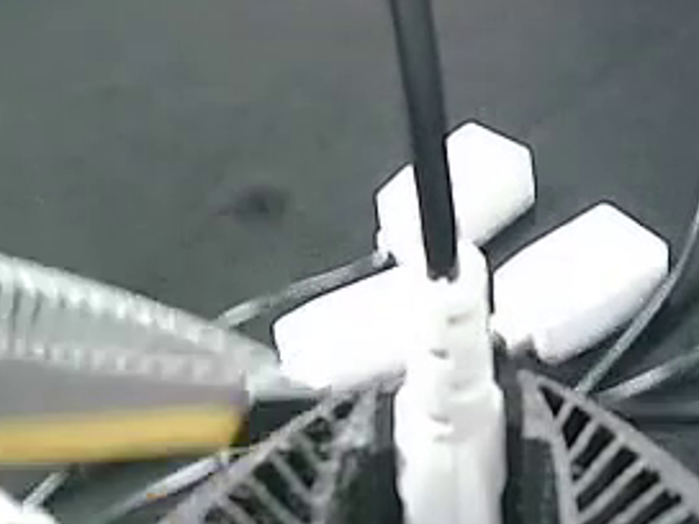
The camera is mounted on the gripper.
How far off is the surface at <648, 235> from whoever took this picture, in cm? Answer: 35 centimetres
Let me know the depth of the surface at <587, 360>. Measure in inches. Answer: 13 inches
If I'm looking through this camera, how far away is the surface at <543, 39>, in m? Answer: 0.45 metres
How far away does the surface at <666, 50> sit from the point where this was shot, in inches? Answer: 17 inches
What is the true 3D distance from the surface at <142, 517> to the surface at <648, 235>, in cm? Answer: 16 centimetres
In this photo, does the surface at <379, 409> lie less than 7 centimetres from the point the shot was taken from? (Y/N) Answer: N
